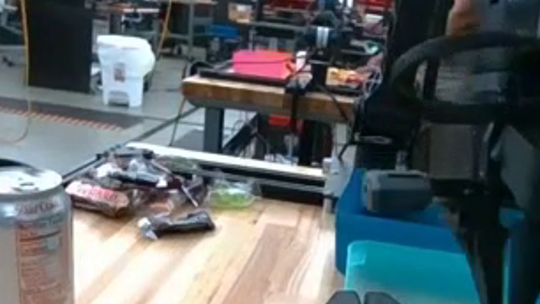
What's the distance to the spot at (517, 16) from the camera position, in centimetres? 28.4
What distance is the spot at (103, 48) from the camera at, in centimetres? 553.4
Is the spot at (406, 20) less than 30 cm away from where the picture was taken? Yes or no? no
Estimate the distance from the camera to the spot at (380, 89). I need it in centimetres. 68.9
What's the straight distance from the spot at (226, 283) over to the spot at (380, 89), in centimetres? 30.8
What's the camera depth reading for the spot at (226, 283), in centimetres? 52.5
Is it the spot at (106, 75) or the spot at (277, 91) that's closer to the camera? spot at (277, 91)
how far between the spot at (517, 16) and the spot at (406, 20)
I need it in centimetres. 34.0
